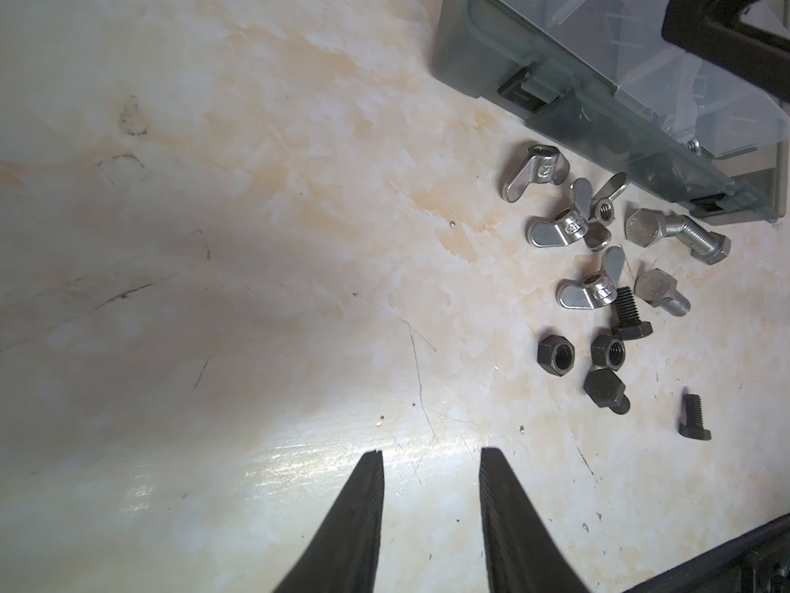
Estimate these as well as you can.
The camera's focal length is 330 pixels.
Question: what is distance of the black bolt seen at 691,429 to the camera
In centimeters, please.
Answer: I'd say 26.2 centimeters.

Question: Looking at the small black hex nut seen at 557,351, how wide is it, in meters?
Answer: Somewhere near 0.024 meters.

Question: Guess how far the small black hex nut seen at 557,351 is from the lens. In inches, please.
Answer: I'd estimate 8.1 inches.

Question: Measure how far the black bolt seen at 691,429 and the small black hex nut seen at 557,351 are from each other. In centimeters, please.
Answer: Just about 15.7 centimeters.

